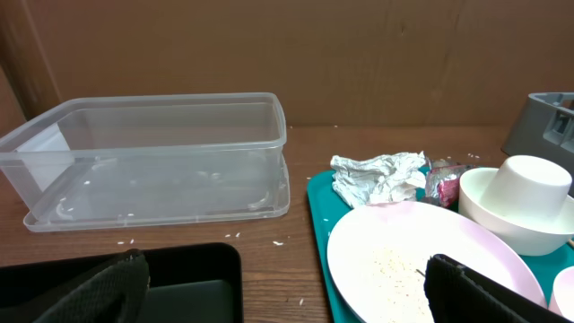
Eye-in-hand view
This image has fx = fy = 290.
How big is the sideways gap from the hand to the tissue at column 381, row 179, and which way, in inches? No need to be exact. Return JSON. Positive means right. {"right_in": 5}
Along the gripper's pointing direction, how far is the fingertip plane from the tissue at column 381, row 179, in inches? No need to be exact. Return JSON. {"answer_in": 10}
